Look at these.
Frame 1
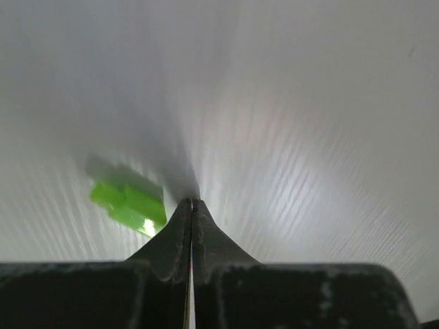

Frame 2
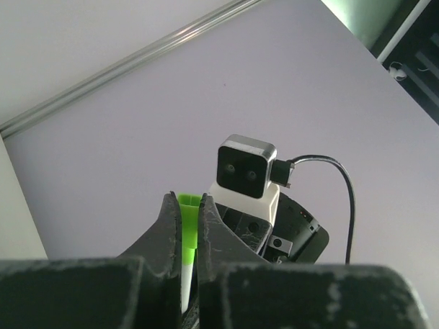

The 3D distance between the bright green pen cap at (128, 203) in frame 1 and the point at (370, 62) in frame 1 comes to 10.8 centimeters.
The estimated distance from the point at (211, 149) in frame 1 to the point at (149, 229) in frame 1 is 4.5 centimeters.
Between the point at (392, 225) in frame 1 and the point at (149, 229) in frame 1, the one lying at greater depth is the point at (392, 225) in frame 1.
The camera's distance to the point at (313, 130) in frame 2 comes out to 78.6 centimeters.
